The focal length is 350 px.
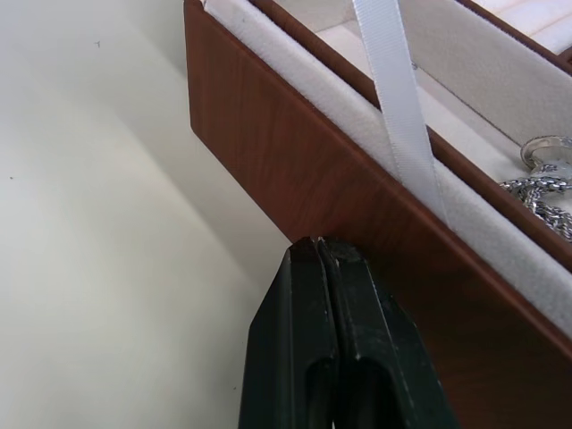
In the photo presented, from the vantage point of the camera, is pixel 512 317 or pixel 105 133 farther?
pixel 105 133

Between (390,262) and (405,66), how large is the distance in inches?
1.71

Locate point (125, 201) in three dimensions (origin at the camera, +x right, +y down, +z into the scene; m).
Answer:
(-0.056, -0.004, 0.122)

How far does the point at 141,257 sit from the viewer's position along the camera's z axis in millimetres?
113

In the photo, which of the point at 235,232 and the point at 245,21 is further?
the point at 235,232

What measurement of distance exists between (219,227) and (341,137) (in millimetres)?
61

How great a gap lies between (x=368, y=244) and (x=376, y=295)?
0.023 m

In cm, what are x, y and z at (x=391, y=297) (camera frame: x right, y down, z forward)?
(2.0, 1.6, 6.7)

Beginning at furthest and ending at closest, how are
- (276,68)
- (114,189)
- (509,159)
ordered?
(509,159), (114,189), (276,68)

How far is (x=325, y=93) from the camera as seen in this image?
0.082m

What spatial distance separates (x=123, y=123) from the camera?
0.450ft

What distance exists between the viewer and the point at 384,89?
72mm

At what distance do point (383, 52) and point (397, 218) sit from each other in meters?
0.035

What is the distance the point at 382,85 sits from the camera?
0.072 metres

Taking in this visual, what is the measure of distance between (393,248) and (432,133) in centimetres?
2.8

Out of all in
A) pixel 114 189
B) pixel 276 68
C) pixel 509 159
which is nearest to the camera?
pixel 276 68

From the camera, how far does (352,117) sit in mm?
79

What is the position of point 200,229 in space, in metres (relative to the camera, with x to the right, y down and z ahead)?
(-0.030, 0.005, 0.123)

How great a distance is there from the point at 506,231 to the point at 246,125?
0.244 feet

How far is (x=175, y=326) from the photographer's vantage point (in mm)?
105

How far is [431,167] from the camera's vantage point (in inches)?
2.96

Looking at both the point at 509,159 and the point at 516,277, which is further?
the point at 509,159

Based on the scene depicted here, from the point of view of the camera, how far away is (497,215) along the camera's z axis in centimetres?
7.2
